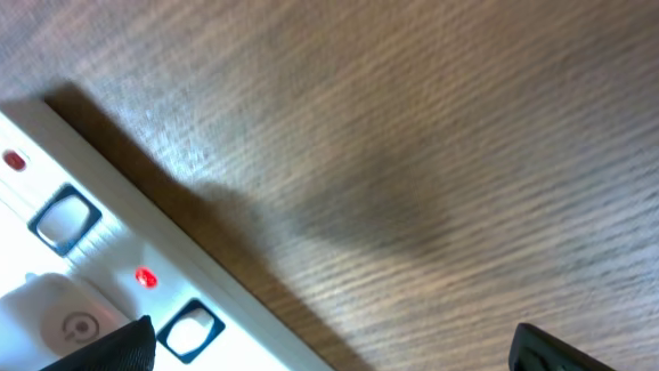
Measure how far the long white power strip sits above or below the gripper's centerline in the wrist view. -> Up by 0.037 metres
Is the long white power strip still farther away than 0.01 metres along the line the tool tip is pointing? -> Yes
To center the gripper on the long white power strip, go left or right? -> Left
